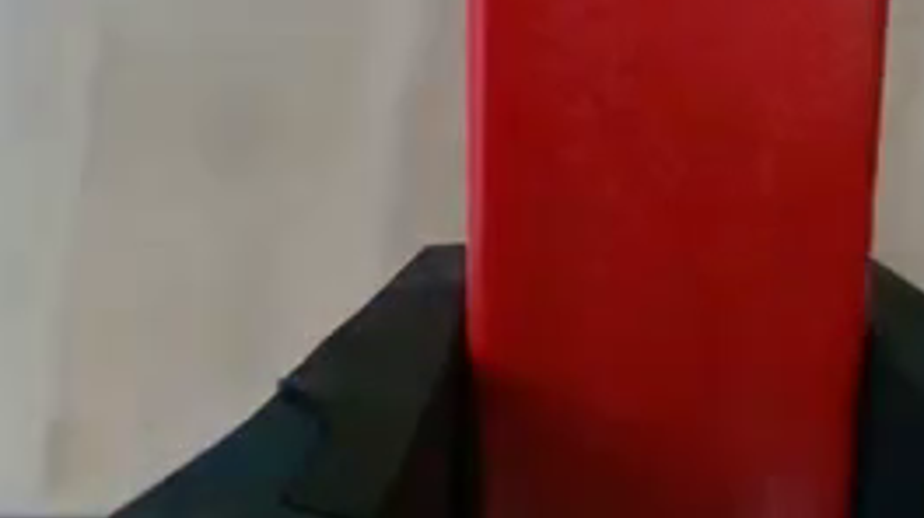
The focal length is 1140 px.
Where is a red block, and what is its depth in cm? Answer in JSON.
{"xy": [680, 26], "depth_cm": 8.1}
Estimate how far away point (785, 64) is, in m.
0.081
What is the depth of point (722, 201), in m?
0.083
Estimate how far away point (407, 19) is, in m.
0.162
